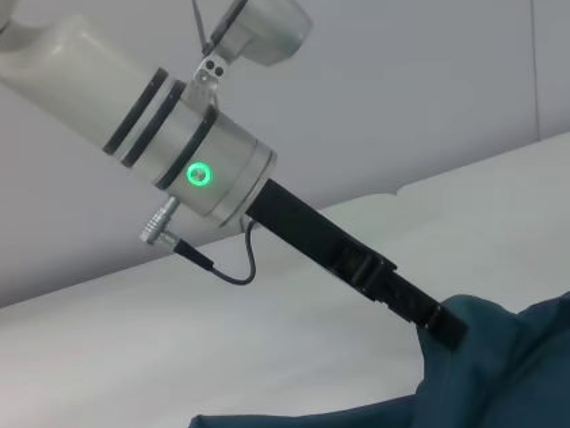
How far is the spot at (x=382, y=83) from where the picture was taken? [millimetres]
866 mm.
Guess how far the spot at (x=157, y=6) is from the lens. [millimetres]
760 mm.
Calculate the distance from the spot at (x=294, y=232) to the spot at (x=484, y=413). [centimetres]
16.0 cm.
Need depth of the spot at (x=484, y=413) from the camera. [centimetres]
49.3 cm.
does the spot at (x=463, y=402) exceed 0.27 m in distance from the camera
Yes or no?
Yes.
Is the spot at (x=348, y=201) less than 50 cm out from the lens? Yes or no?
No.
